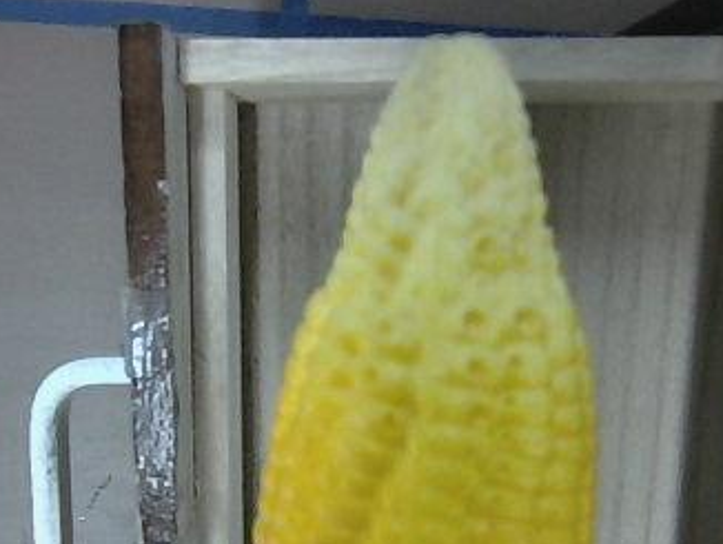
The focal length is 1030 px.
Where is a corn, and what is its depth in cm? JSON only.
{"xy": [424, 520], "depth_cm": 11.8}
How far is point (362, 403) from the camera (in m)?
0.121
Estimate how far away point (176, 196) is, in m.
0.240
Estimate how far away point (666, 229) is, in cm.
30.2
